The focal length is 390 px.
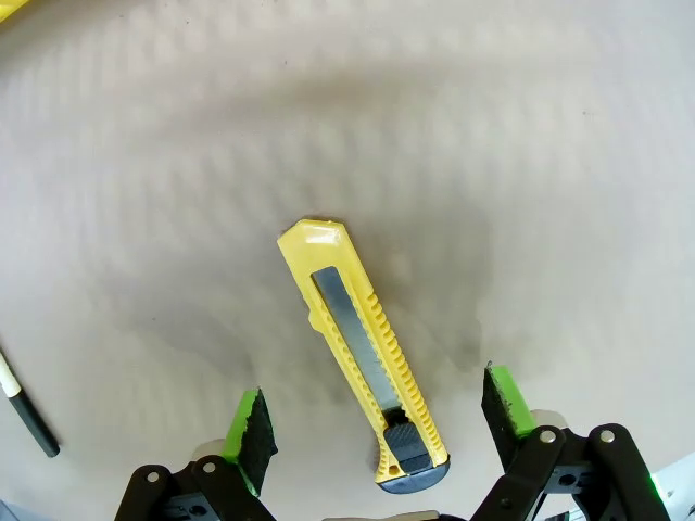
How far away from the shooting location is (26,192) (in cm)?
12.7

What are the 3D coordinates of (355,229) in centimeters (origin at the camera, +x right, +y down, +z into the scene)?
(0.3, -1.2, 13.3)

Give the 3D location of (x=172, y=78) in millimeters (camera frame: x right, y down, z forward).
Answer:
(-58, -62, 113)

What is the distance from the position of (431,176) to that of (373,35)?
0.164 ft

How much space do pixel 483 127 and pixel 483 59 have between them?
0.023 meters

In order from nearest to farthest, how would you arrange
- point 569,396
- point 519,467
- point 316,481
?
point 519,467
point 569,396
point 316,481

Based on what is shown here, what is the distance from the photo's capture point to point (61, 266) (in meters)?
0.139

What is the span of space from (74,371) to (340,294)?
14.6 cm

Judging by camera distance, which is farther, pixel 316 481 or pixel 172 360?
pixel 316 481

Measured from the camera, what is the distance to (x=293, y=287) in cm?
14.1

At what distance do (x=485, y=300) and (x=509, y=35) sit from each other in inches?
3.79

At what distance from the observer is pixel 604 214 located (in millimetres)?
129

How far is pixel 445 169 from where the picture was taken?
12.5 centimetres

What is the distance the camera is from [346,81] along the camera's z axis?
114 millimetres

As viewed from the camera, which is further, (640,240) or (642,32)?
(640,240)

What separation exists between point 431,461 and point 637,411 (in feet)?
0.425

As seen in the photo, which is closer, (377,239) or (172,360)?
(377,239)

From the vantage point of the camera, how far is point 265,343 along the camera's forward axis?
151 millimetres

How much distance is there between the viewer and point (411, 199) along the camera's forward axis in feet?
0.422

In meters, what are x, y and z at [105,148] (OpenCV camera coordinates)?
(-0.088, -0.043, 0.121)

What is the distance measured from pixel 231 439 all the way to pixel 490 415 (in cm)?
8.5

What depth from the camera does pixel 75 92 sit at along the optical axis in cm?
11.3

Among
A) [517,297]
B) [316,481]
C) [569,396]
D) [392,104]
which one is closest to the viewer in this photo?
[392,104]
